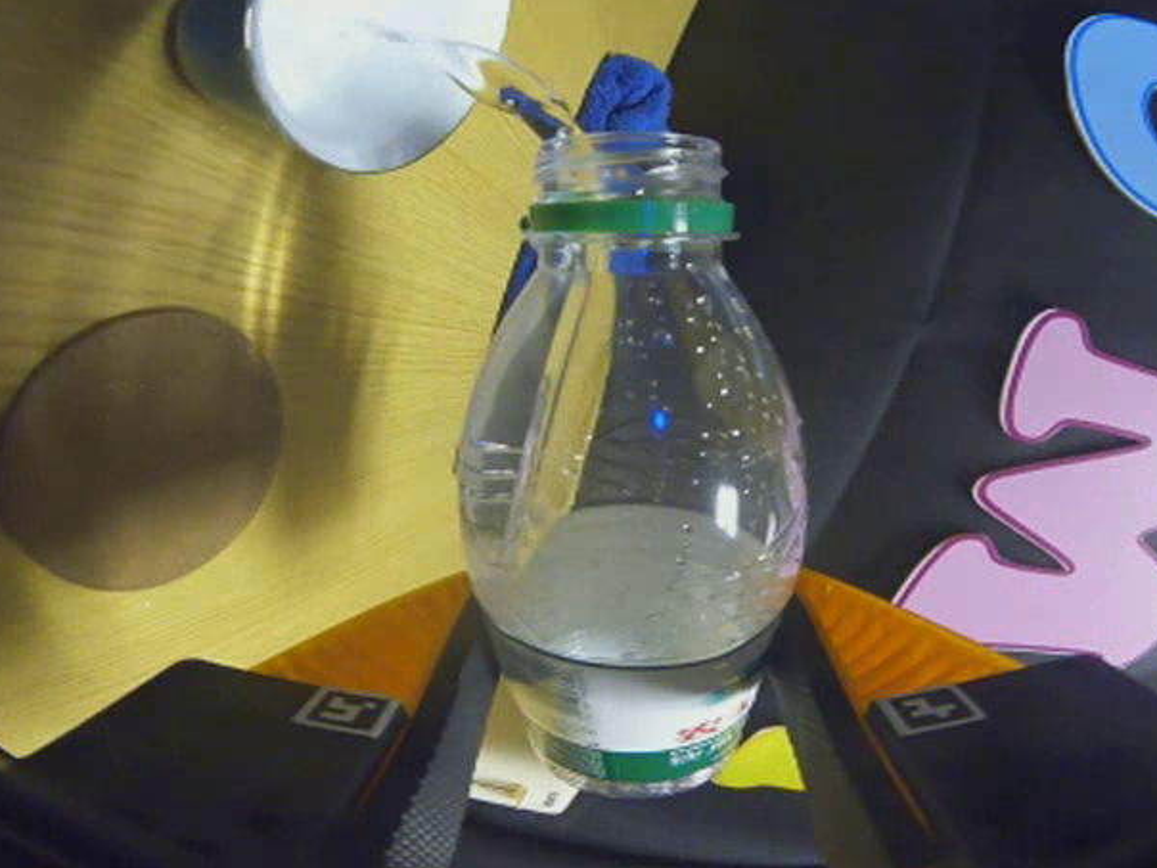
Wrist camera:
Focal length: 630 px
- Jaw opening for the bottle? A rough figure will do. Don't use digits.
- Six centimetres.
